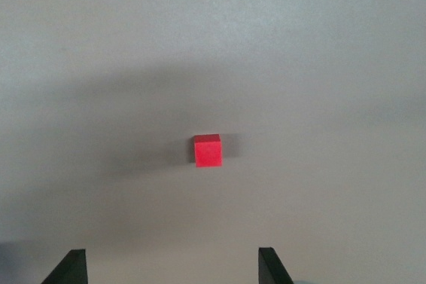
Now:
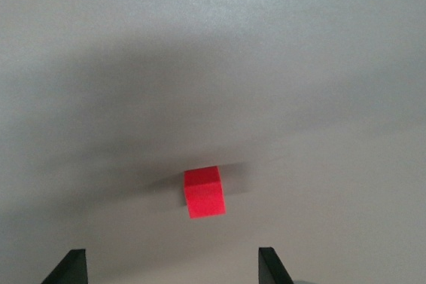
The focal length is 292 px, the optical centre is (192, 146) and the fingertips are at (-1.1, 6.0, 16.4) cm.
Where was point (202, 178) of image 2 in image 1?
[207, 139]
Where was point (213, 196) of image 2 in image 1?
[215, 152]
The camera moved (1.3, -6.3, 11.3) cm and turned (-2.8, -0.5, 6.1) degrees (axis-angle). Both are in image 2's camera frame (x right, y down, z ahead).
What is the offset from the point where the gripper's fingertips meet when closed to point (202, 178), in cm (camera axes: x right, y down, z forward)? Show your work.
Same point in image 1: (207, 139)
Lens distortion: small
Without the rotation = (207, 139) rotated by (2.8, 0.5, -6.1) degrees = (208, 123)
Parallax in y = 123 − 178 = -55 px
Pixels from centre = 123 − 146 = -23 px
Depth = (focal length × move down − pixels from centre × move ahead) ÷ parallax = (292 × (-6.3) − (-23) × 11.3) ÷ (-55) = (-1839.6 − (-259.9)) ÷ (-55) = -1579.7 ÷ (-55) = 28.7 cm
Right of the camera = (x − centre x) × depth ÷ focal length = (202 − 192) × 28.7 ÷ 292 = 1.0 cm
Down from the camera = (y − centre y) × depth ÷ focal length = (178 − 146) × 28.7 ÷ 292 = 3.1 cm
Offset = (right, down, depth) − fingertips = (1.0, 3.1, 28.7) − (-1.1, 6.0, 16.4) = (2.1, -2.9, 12.3) cm
Would the fingertips close on that exact spot? no
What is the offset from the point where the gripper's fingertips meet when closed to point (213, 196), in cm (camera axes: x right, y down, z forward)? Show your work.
Same point in image 1: (215, 152)
Lens distortion: small
Without the rotation = (215, 152) rotated by (2.8, 0.5, -6.1) degrees = (217, 135)
Parallax in y = 135 − 196 = -61 px
Pixels from centre = 135 − 146 = -11 px
Depth = (focal length × move down − pixels from centre × move ahead) ÷ parallax = (292 × (-6.3) − (-11) × 11.3) ÷ (-61) = (-1839.6 − (-124.3)) ÷ (-61) = -1715.3 ÷ (-61) = 28.1 cm
Right of the camera = (x − centre x) × depth ÷ focal length = (213 − 192) × 28.1 ÷ 292 = 2.0 cm
Down from the camera = (y − centre y) × depth ÷ focal length = (196 − 146) × 28.1 ÷ 292 = 4.8 cm
Offset = (right, down, depth) − fingertips = (2.0, 4.8, 28.1) − (-1.1, 6.0, 16.4) = (3.1, -1.2, 11.7) cm
Would the fingertips close on that exact spot? no
